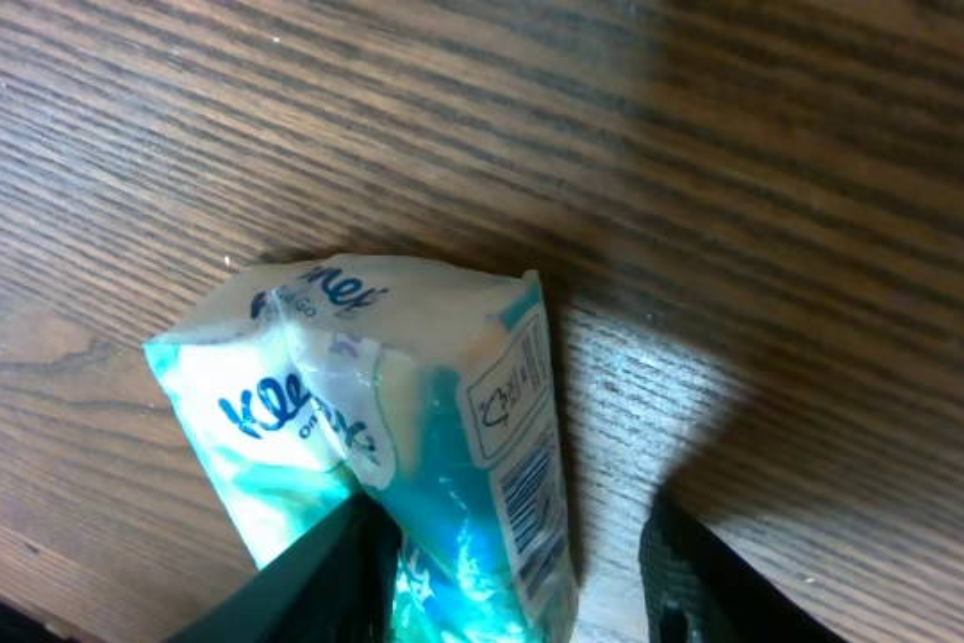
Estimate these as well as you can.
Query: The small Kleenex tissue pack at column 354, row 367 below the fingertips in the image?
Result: No.
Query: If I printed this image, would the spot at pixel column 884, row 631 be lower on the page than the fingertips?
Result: Yes.
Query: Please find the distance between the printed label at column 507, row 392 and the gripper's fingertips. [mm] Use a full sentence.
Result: The straight-line distance between the gripper tips and the printed label at column 507, row 392 is 35 millimeters.
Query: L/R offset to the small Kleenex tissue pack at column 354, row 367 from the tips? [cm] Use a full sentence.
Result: Seen from the wrist camera, the small Kleenex tissue pack at column 354, row 367 is offset from the fingertips by 1.7 centimeters to the left.
